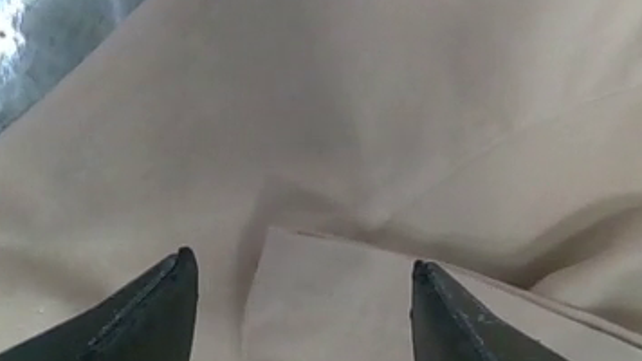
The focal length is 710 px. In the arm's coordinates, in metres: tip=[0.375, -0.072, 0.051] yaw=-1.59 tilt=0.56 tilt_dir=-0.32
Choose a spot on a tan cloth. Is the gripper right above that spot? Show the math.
Tan cloth: at (559, 33)
Where the gripper would land: (283, 209)
Offset right in the image ≈ 0.073 m
Offset up in the image ≈ 0.043 m
Image right, in the arm's axes = (cos(yaw), sin(yaw)) = (cos(-1.59), sin(-1.59)) = (-0.019, -1.000)
Image up, in the arm's axes = (-sin(yaw), cos(yaw)) = (1.000, -0.019)
Move = offset right × image right + offset up × image up = 0.073 × (-0.019, -1.000) + 0.043 × (1.000, -0.019) = (0.042, -0.074) m
Target = tip + move = (0.375, -0.072) + (0.042, -0.074) = (0.417, -0.146) m
Length of the move = √(0.042² + (-0.074)²) = 0.085 m
Lined up (within 0.02 m)? 0.085 ≥ 0.02, so no
